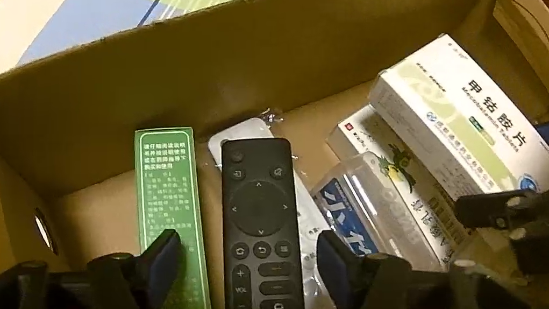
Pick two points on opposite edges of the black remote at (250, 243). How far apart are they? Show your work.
Physical size ≈ 3.8 cm
Opposite edges: (223, 244), (297, 242)
Size in the image = sqrt((297 - 223)^2 + (244 - 242)^2) = 74 px
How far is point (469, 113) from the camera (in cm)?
20.1
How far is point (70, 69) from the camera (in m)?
0.14
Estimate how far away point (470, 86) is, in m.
0.21
